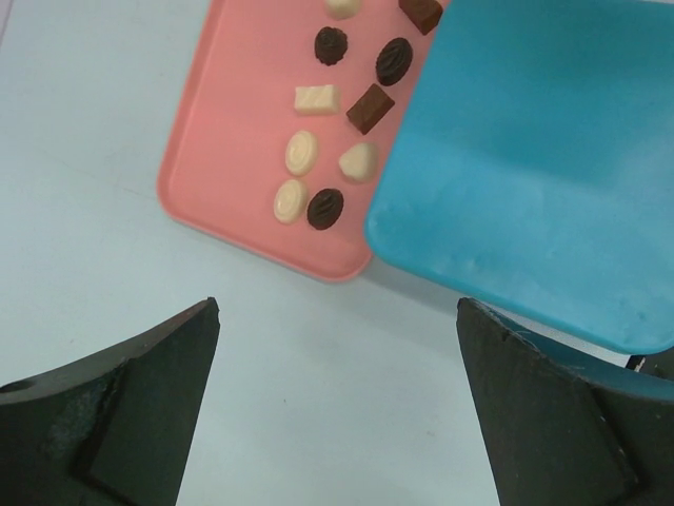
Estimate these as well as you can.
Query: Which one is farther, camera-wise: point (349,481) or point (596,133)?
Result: Point (349,481)
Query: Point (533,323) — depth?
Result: 29.6 centimeters
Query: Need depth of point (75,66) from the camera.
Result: 43.8 centimeters
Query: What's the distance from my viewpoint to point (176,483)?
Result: 11.2 centimeters
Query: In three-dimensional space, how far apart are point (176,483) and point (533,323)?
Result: 26.1 centimeters
